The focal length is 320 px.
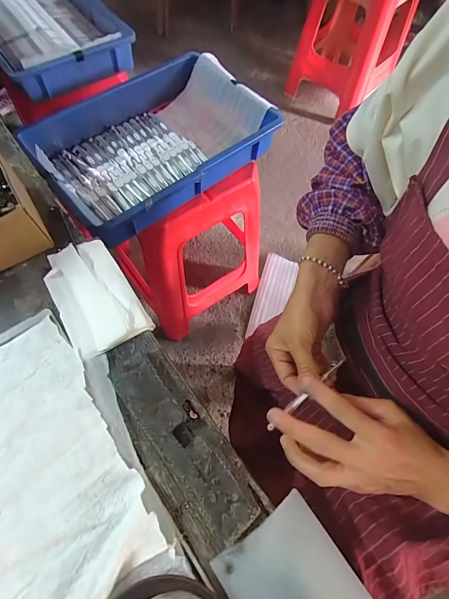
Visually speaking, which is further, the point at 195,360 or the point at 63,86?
the point at 195,360

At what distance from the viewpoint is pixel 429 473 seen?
262 millimetres

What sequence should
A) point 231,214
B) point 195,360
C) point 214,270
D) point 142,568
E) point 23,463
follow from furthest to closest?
point 214,270 → point 195,360 → point 231,214 → point 23,463 → point 142,568

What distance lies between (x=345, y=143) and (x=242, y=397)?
36.7 centimetres

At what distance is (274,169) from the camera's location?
1225 millimetres

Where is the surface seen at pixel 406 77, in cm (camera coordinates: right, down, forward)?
(13.8, -16.9, 24.2)

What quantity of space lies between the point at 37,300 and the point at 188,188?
316 mm

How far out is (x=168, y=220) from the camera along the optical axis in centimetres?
57.8

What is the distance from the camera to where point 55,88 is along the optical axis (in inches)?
27.25

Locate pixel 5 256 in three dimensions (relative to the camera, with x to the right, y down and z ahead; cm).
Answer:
(-24.4, -4.8, 35.4)

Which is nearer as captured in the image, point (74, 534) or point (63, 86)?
point (74, 534)

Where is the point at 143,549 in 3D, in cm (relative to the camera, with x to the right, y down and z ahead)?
(-6.2, 19.3, 24.5)

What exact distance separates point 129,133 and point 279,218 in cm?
66.1

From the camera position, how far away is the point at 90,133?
0.633m

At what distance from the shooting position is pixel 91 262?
14.00 inches

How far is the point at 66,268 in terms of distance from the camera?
0.352 meters

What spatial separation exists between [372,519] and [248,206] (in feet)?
1.857

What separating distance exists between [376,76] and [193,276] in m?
1.107

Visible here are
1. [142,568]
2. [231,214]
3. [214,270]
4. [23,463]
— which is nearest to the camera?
[142,568]

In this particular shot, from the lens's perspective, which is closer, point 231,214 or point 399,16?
point 231,214

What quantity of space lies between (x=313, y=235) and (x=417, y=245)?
0.418 feet

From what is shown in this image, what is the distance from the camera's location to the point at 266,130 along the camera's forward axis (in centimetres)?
58.0

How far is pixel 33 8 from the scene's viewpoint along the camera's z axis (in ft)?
2.482
